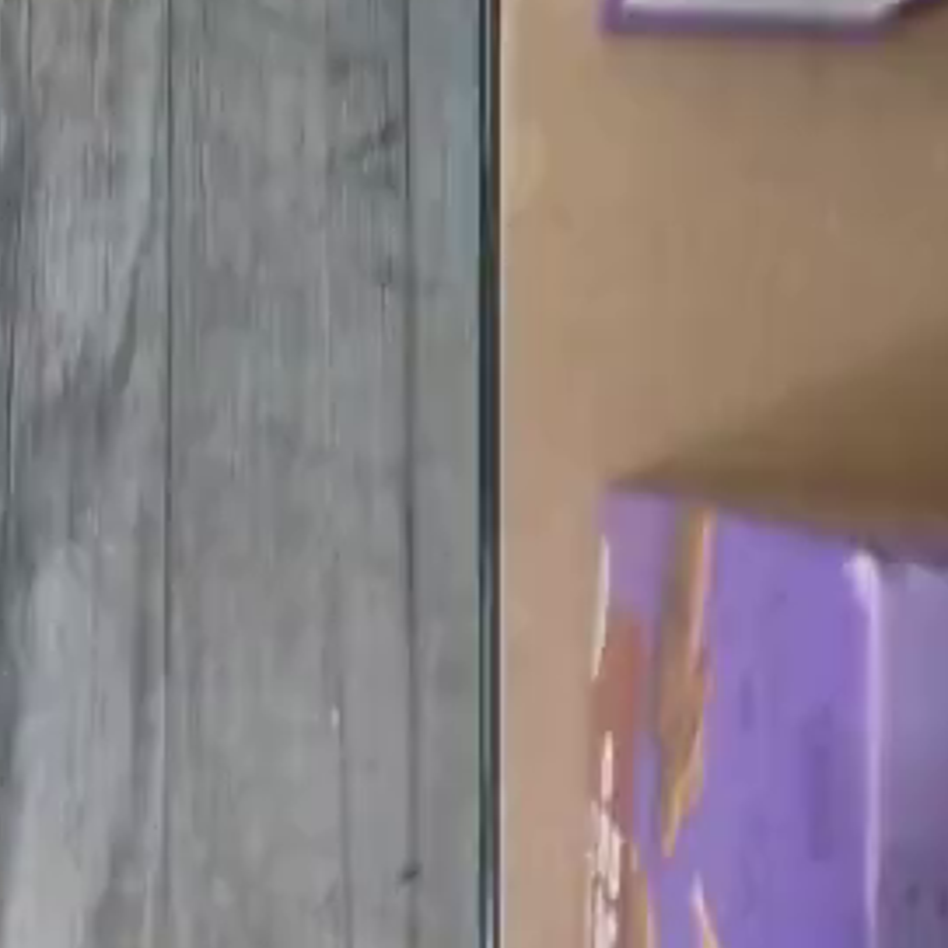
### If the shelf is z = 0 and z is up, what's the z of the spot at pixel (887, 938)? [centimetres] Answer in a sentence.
It's 20.3 centimeters up.

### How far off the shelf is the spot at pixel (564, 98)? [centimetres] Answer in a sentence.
Its height is 0.0 centimeters.

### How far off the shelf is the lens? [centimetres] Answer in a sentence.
The camera is at 35.0 centimeters.

